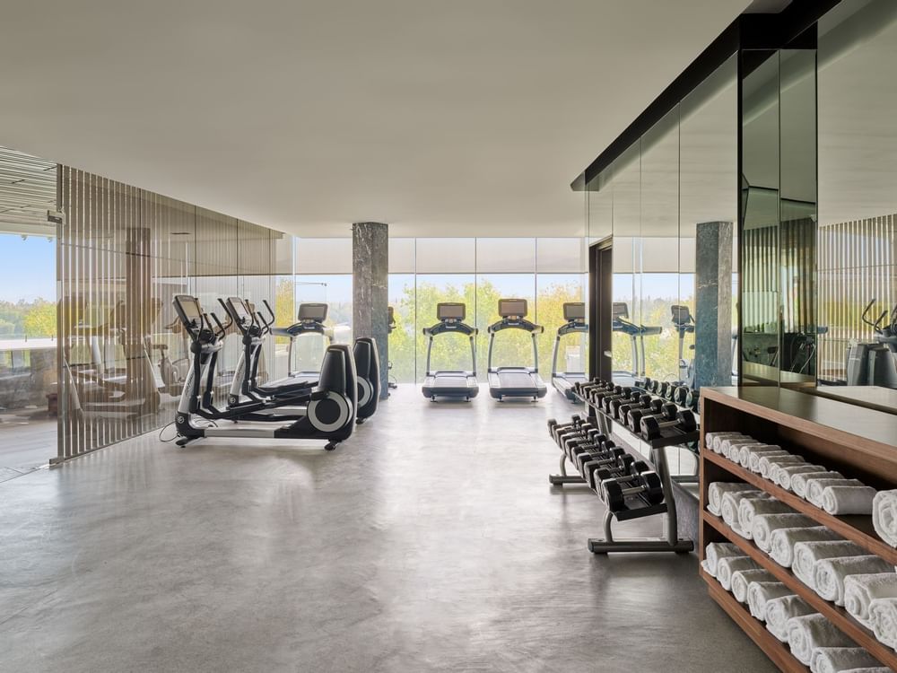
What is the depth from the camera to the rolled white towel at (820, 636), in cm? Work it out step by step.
Opposite edges: (790, 651), (839, 630)
True size across the line of sight ≈ 16.9 cm
Size in the image = √((839 − 790)² + (651 − 630)²) = 53 px
Focal length ≈ 620 px
Distance = focal length × true size ÷ size in the image = 620 × 16.9 ÷ 53 = 197.7 cm
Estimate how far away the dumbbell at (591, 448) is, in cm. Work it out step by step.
Opposite edges: (566, 457), (613, 442)
True size across the line of sight ≈ 31.8 cm
Size in the image = √((613 − 566)² + (457 − 442)²) = 49 px
Distance = focal length × true size ÷ size in the image = 620 × 31.8 ÷ 49 = 402.4 cm
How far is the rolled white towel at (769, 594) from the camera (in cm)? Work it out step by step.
Opposite edges: (747, 594), (791, 594)
True size across the line of sight ≈ 16.3 cm
Size in the image = 791 − 747 = 44 px
Distance = focal length × true size ÷ size in the image = 620 × 16.3 ÷ 44 = 229.7 cm
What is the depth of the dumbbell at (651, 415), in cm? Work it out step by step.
Opposite edges: (624, 417), (677, 417)
True size across the line of sight ≈ 28.9 cm
Size in the image = 677 − 624 = 53 px
Distance = focal length × true size ÷ size in the image = 620 × 28.9 ÷ 53 = 338.1 cm
